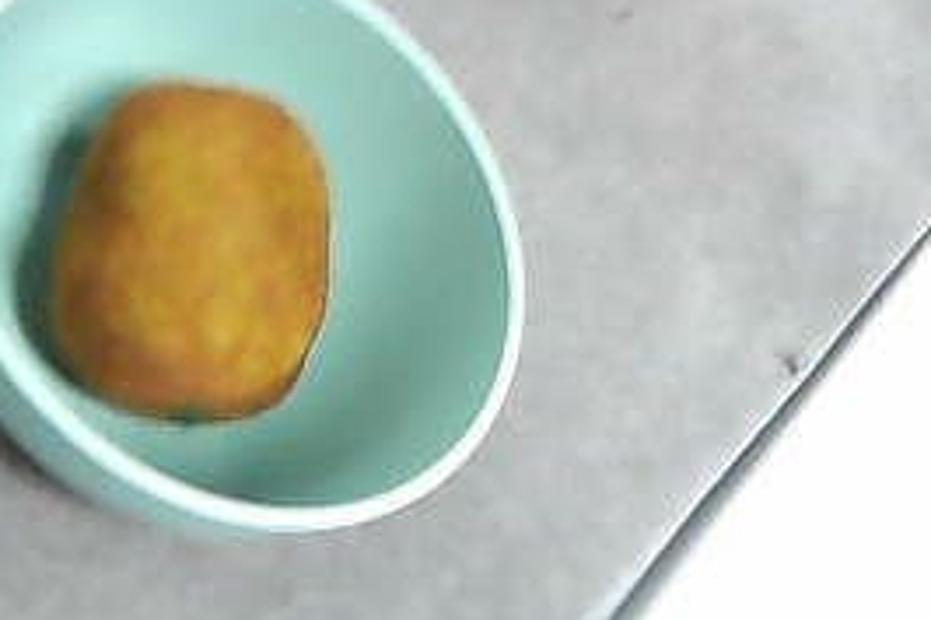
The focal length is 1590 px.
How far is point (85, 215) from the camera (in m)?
0.309
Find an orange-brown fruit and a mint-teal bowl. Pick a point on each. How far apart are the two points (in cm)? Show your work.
Orange-brown fruit: at (187, 246), depth ≈ 30.3 cm
Mint-teal bowl: at (407, 366), depth ≈ 33.5 cm
Gap across the image ≈ 4.7 cm
Depth gap = 33.5 - 30.3 = 3.2 cm
Total distance = √(gap across the image² + depth gap²) = √(4.7² + 3.2²) = 5.7 cm
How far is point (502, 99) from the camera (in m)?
0.414
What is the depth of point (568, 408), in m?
0.396
